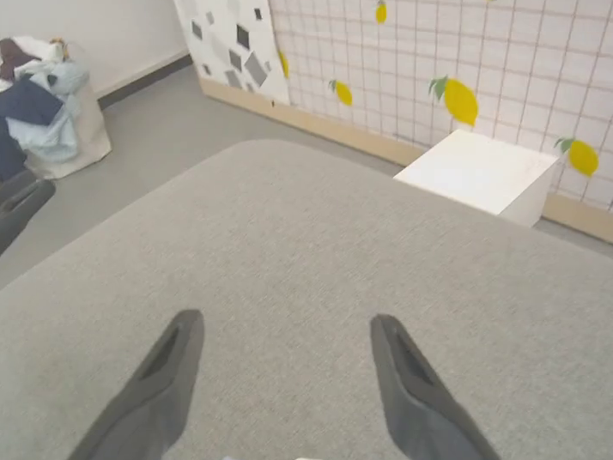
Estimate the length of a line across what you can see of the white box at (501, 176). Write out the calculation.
True span ~ 24.4 cm
Endpoints: (428, 150), (547, 193)
Apparent span = sqrt((547 - 428)**2 + (193 - 150)**2) = 127 px
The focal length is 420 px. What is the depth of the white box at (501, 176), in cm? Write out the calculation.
Depth = focal length * true span / apparent span = 420 * 24.4 / 127 = 80.7 cm
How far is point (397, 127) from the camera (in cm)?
106.7
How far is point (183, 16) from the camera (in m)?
1.519
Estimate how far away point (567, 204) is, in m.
0.839
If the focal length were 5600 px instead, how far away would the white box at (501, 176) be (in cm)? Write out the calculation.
Depth = focal length * true span / apparent span = 5600 * 24.4 / 127 = 1075.9 cm
